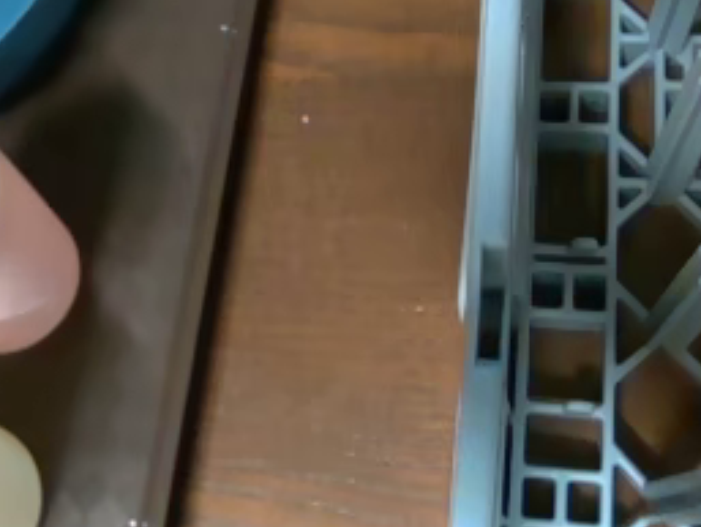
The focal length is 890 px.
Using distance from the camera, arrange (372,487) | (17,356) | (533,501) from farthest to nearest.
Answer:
(17,356)
(372,487)
(533,501)

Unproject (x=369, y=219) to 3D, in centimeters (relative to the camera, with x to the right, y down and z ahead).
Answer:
(0.7, -1.6, 32.7)

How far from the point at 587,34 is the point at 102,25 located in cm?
19.6

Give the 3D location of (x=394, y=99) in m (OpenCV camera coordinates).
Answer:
(0.017, -0.063, 0.339)

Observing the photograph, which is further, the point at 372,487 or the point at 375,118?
the point at 375,118

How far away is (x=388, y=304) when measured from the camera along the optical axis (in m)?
0.317

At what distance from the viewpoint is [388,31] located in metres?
0.348

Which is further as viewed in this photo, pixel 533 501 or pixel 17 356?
pixel 17 356

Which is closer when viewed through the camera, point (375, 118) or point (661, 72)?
point (661, 72)

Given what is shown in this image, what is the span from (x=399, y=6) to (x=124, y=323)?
0.163 m

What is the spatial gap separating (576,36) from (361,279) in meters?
0.119

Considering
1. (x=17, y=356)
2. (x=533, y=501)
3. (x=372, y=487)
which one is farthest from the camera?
(x=17, y=356)

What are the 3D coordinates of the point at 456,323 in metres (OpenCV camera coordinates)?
(0.037, 0.021, 0.311)

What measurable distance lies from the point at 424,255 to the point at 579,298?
5.7cm

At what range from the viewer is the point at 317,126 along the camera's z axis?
1.117 feet

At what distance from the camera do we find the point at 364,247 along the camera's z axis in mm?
324

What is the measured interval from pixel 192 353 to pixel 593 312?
0.458 ft

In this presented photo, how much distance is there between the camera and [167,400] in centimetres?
31.6

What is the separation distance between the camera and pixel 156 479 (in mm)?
307

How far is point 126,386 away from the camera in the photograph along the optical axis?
321mm

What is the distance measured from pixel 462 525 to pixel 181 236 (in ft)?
0.584

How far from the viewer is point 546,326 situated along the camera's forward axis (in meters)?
0.294

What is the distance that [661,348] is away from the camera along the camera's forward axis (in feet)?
0.941
